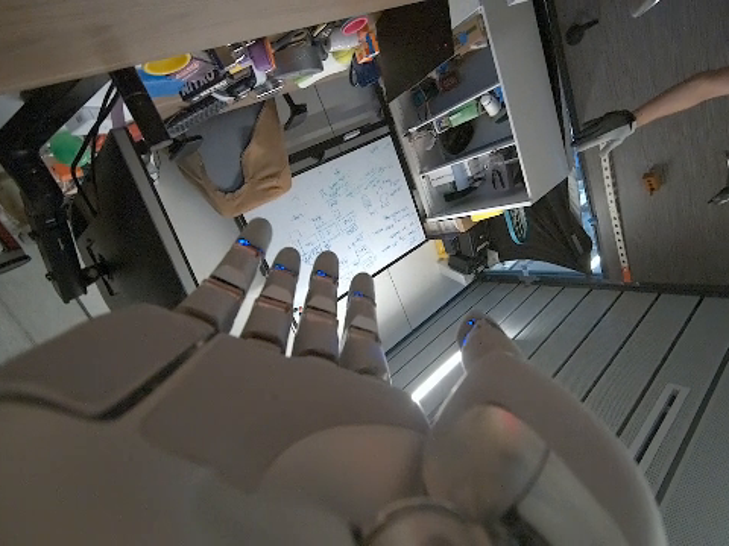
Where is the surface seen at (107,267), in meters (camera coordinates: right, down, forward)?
(-0.603, -0.010, 0.832)

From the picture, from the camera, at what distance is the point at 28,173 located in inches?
22.11

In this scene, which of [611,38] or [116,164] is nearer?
[116,164]

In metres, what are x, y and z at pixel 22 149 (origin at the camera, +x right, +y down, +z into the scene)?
(-0.520, -0.174, 0.550)

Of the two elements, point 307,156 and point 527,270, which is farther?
point 527,270

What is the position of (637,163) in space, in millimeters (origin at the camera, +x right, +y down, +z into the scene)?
(1506, -560, 1781)

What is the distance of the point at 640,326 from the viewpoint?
1.830 metres

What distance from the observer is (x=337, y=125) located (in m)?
2.320

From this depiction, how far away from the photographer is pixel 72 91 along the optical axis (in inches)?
19.85

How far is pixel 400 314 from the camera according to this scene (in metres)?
2.756

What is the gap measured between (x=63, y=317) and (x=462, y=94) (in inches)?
95.49

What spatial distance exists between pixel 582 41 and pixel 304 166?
164.4cm

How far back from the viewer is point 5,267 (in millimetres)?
792

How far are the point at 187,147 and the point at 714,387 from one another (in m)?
2.433

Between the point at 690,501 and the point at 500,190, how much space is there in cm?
171.1

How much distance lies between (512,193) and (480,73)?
0.710 m

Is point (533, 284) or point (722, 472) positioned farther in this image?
point (533, 284)

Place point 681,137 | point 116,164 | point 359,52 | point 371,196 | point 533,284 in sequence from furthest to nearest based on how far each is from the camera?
point 533,284
point 371,196
point 681,137
point 359,52
point 116,164

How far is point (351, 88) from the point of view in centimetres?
235.6

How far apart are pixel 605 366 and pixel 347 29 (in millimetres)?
1872

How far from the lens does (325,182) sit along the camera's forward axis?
2143mm

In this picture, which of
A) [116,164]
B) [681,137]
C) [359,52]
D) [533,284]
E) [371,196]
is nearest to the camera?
[116,164]

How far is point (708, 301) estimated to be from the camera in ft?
5.841
